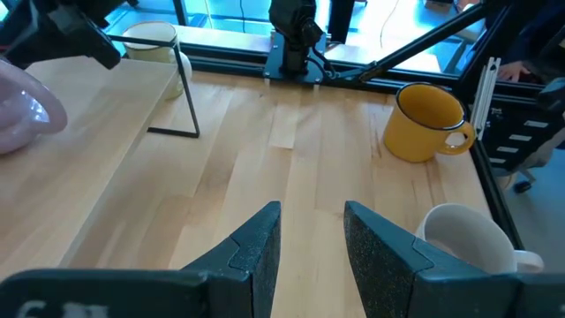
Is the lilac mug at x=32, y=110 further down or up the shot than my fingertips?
up

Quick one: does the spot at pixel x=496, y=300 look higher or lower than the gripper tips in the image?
lower

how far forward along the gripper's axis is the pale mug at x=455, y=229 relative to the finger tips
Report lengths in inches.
8.7 inches

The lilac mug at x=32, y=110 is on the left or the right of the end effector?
left

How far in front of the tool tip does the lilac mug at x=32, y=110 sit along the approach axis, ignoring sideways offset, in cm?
19.6 centimetres

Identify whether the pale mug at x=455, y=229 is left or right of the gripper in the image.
right

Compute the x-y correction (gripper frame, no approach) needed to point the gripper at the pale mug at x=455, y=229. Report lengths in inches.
8.4 inches to the right; 6.0 inches down

